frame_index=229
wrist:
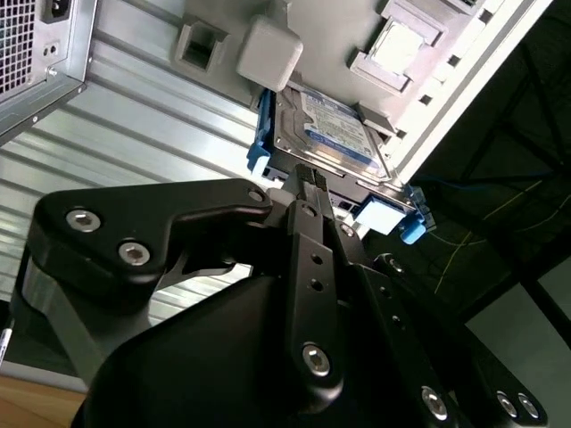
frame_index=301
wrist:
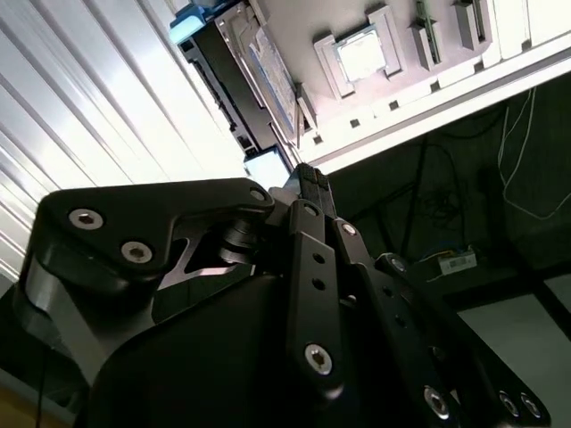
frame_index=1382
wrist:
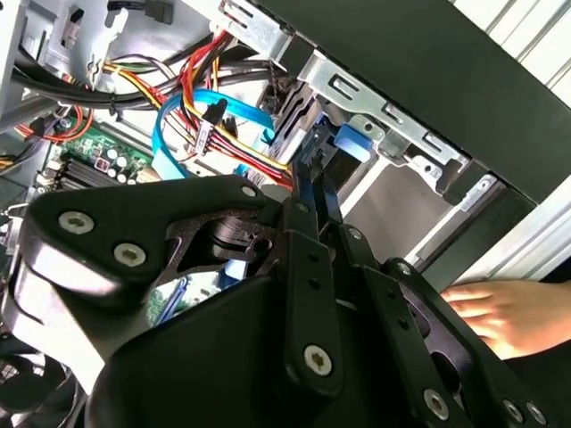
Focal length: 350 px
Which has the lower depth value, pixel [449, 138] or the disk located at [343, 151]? Pixel [449, 138].
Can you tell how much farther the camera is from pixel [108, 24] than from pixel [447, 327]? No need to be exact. 0.11 m.
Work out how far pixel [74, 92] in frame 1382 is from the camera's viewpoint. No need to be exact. 0.22 m.
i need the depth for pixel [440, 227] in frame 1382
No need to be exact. 0.17 m.
